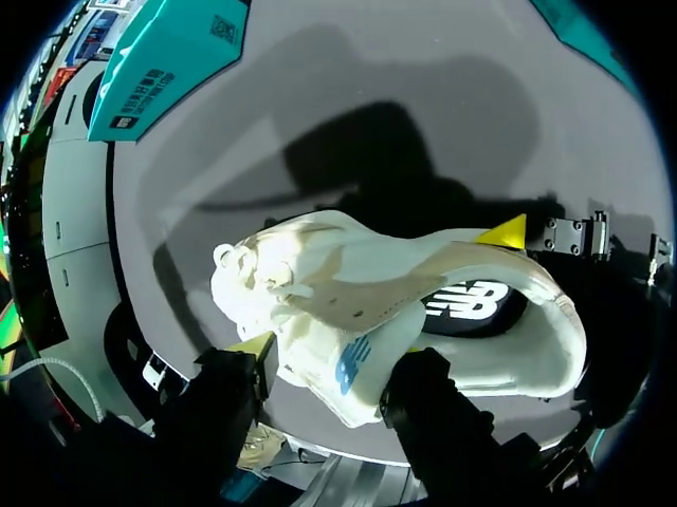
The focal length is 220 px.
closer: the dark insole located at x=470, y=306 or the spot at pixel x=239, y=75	the dark insole located at x=470, y=306
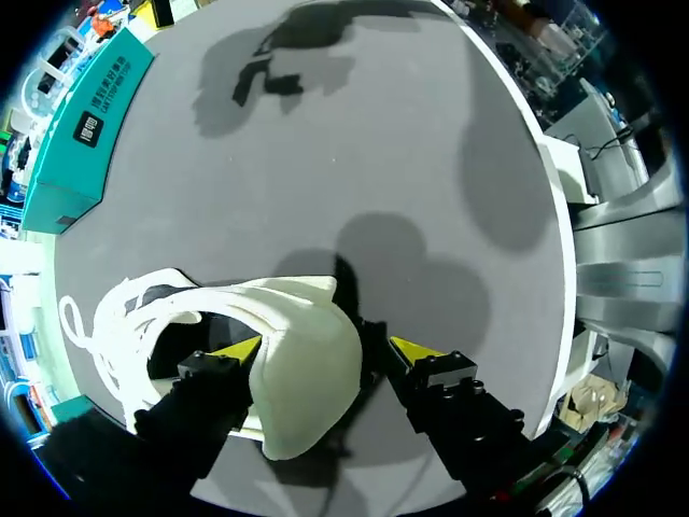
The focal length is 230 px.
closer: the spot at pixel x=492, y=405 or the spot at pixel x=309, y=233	the spot at pixel x=492, y=405
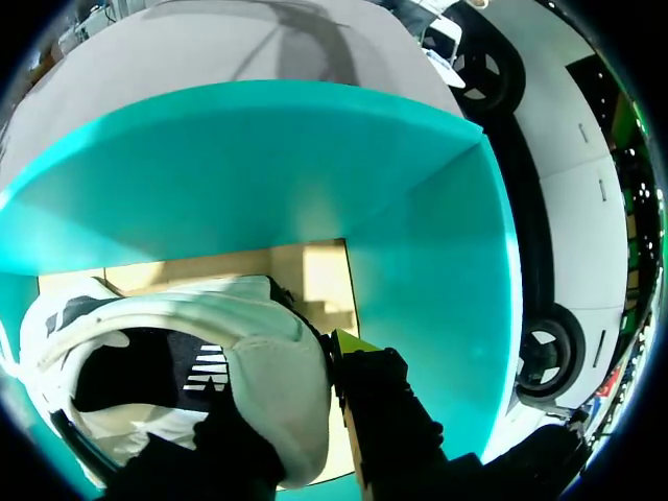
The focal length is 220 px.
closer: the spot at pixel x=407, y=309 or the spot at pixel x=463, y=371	the spot at pixel x=463, y=371
